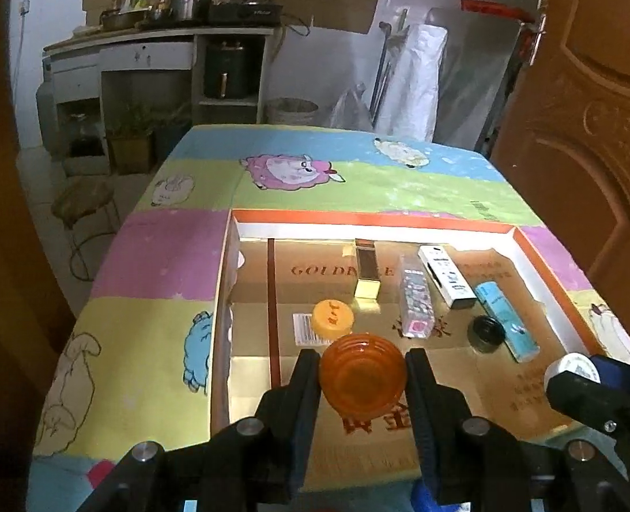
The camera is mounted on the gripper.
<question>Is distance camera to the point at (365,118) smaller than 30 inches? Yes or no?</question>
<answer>No.</answer>
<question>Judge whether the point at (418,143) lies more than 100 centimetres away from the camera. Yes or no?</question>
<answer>No.</answer>
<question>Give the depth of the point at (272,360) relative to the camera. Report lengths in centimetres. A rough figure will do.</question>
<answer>22 centimetres.</answer>
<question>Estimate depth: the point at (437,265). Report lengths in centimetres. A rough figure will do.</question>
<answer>31 centimetres.</answer>
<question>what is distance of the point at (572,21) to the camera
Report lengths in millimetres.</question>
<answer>589 millimetres.</answer>
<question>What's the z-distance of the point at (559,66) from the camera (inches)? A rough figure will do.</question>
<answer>27 inches.</answer>
